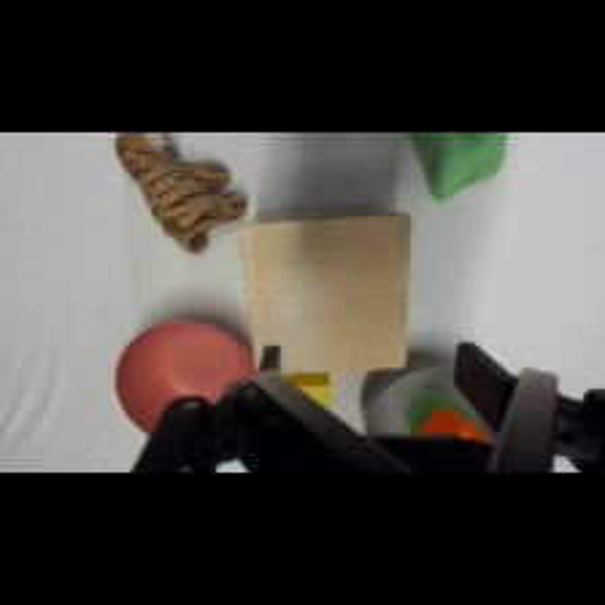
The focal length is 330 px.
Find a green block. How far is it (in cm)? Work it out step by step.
Pixel: (452, 163)
Endpoints: (425, 166), (501, 166)
Size in pixels = 501 − 425 = 76 px
True size ≈ 8.1 cm
Distance from the camera = focal length × true size ÷ size in pixels = 330 × 8.1 ÷ 76 = 35.2 cm
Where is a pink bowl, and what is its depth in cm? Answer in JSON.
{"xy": [166, 363], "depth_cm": 43.6}
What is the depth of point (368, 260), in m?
0.298
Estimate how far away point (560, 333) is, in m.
0.430
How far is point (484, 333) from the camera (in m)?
0.430
